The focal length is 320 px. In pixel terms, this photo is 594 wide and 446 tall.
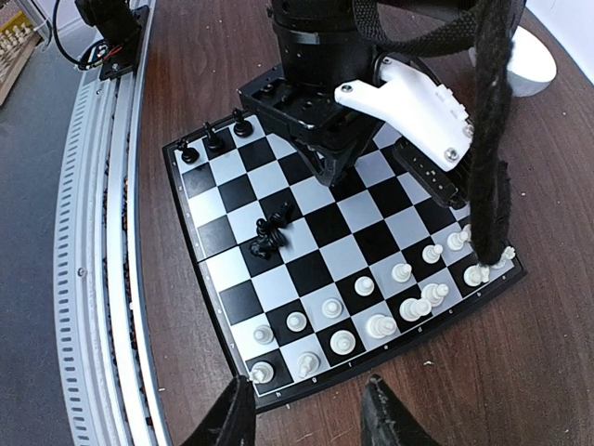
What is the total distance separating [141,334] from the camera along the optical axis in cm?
26.7

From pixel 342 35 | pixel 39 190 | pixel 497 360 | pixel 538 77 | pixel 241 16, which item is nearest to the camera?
pixel 342 35

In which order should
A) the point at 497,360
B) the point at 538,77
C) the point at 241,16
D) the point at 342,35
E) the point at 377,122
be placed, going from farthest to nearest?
the point at 241,16 → the point at 538,77 → the point at 497,360 → the point at 377,122 → the point at 342,35

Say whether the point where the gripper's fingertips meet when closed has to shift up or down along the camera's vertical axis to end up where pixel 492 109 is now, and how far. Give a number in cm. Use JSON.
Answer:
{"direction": "up", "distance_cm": 7.9}

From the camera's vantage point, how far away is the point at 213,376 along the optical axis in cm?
25.1

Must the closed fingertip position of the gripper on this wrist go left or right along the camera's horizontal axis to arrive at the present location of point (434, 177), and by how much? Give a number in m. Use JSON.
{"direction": "right", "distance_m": 0.070}

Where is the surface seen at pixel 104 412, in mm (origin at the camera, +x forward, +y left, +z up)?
(238, 202, -196)

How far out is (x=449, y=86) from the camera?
33.9cm

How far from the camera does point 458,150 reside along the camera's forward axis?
14.6 centimetres

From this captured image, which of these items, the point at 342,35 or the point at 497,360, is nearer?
the point at 342,35

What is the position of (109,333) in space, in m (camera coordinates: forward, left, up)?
(0.272, 0.199, -0.116)

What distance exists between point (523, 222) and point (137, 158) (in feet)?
1.448

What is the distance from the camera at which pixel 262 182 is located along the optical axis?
292 millimetres

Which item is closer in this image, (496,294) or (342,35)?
(342,35)

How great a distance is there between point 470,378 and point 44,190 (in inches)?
21.63

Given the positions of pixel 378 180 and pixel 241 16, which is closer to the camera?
pixel 378 180

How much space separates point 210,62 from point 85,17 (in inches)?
8.81

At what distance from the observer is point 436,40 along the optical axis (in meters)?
0.093

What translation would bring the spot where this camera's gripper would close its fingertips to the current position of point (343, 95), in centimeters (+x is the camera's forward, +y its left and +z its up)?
(6.3, -2.0, 12.0)

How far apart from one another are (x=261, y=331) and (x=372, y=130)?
0.177 meters

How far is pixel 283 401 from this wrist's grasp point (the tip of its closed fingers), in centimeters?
16.4

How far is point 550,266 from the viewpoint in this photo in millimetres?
257

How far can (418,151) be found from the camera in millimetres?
158

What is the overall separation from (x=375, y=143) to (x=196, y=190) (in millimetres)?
181

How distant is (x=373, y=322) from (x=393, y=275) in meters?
0.044

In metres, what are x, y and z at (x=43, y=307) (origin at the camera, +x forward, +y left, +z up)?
(0.278, 0.308, -0.103)

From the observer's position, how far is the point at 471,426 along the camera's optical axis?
0.215m
